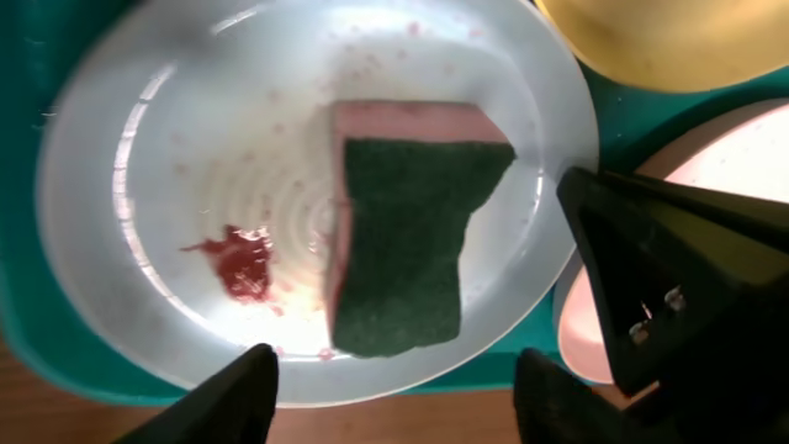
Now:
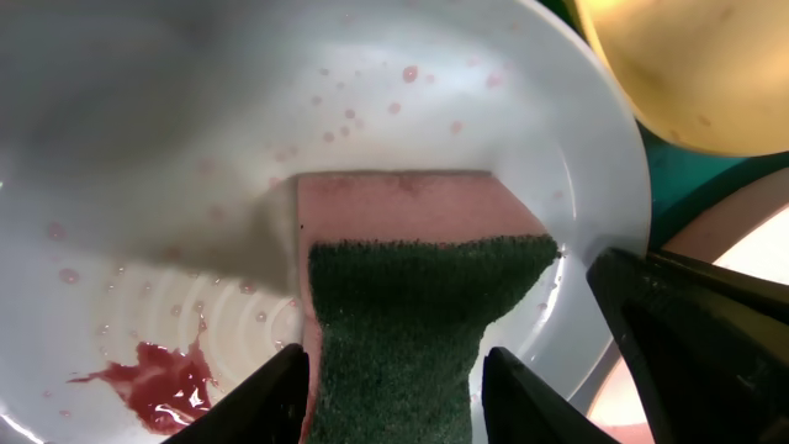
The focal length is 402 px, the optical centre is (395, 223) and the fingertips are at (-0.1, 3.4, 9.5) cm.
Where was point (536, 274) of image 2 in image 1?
[500, 170]
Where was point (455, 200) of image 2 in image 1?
[444, 119]
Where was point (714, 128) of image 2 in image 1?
[655, 70]
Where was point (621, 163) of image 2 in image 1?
[573, 98]
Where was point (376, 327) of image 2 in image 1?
[386, 200]
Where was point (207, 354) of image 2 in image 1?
[270, 237]
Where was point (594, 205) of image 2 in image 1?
[558, 132]
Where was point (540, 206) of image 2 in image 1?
[518, 134]
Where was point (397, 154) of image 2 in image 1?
[405, 89]
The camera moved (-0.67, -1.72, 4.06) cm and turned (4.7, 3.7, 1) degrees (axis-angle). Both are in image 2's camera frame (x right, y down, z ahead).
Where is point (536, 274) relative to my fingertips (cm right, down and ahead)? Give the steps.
Match in image 1: (500, 170)
Lens distortion: small
With the camera's turn undone = (500, 170) rotated by (-4.7, -3.7, -1) degrees = (471, 202)
Disparity in y = 202 - 274 = -72 px
Pixels from centre = 202 - 223 = -21 px
Depth = (focal length * move down - pixels from centre * move ahead) / disparity = (402 * (-1.72) - (-21) * 4.06) / (-72) = (-691.44 - (-85.26)) / (-72) = -606.18 / (-72) = 8.4 cm
Right of the camera = (x - centre x) * depth / focal length = (536 - 395) * 8.4 / 402 = 2.9 cm
Down from the camera = (y - centre y) * depth / focal length = (274 - 223) * 8.4 / 402 = 1.1 cm
Offset = (right, down, depth) - fingertips = (2.9, 1.1, 8.4) - (-0.1, 3.4, 9.5) = (3.0, -2.3, -1.1) cm
If I closed now, would that point be between the fingertips? no
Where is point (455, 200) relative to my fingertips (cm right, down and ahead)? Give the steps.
Match in image 1: (444, 119)
Lens distortion: small
With the camera's turn undone = (444, 119) rotated by (-4.7, -3.7, -1) degrees = (416, 153)
Disparity in y = 153 - 200 = -47 px
Pixels from centre = 153 - 223 = -70 px
Depth = (focal length * move down - pixels from centre * move ahead) / disparity = (402 * (-1.72) - (-70) * 4.06) / (-47) = (-691.44 - (-284.2)) / (-47) = -407.24 / (-47) = 8.7 cm
Right of the camera = (x - centre x) * depth / focal length = (455 - 395) * 8.7 / 402 = 1.3 cm
Down from the camera = (y - centre y) * depth / focal length = (200 - 223) * 8.7 / 402 = -0.5 cm
Offset = (right, down, depth) - fingertips = (1.3, -0.5, 8.7) - (-0.1, 3.4, 9.5) = (1.4, -3.9, -0.8) cm
If I closed now, would that point be between the fingertips? no
